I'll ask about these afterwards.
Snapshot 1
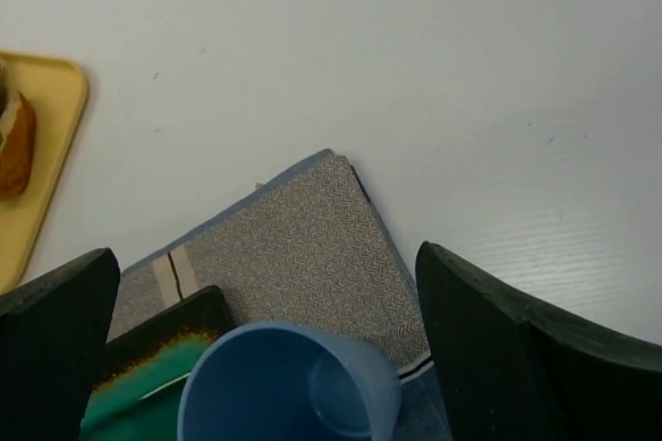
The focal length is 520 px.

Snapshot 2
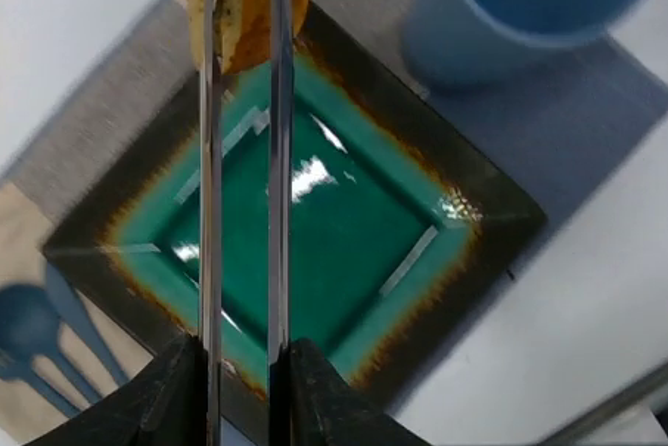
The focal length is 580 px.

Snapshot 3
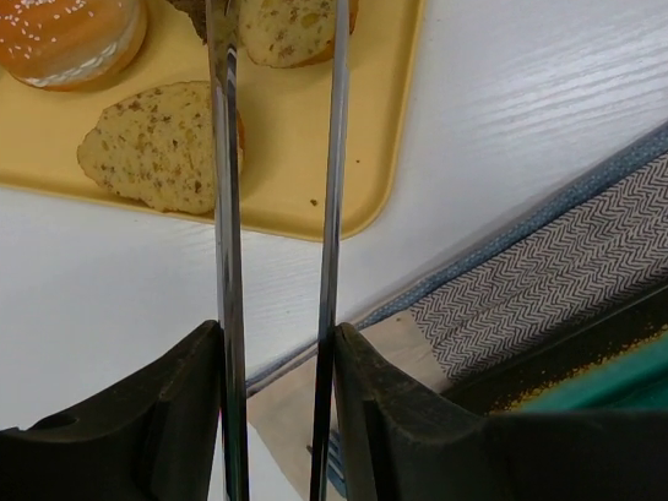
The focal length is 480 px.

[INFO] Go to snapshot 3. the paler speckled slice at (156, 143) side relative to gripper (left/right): Left.
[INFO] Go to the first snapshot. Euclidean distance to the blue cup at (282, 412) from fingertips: 17.4 cm.
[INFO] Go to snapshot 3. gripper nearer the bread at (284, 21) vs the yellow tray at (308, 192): The yellow tray.
